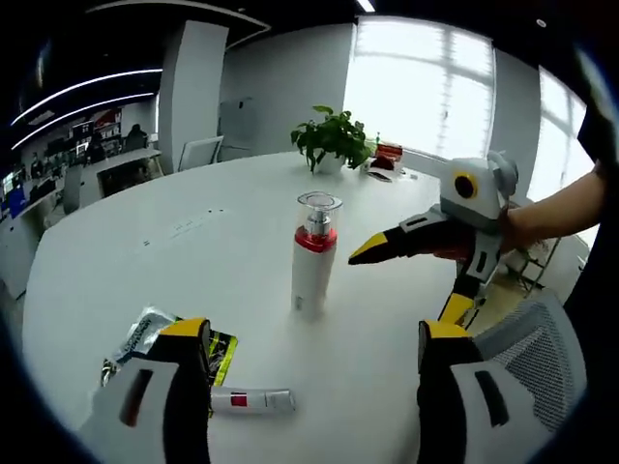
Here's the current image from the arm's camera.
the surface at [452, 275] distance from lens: 37.3 cm
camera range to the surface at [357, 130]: 89.2 cm
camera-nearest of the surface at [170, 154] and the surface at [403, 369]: the surface at [403, 369]
